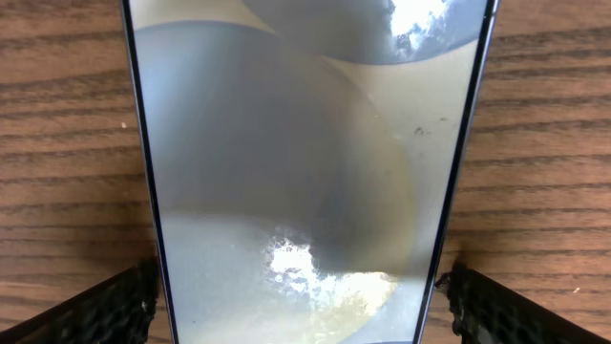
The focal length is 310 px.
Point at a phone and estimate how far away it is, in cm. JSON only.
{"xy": [306, 96], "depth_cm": 7.0}
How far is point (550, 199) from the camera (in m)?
0.084
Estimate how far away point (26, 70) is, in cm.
7.4
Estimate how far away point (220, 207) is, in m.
0.080
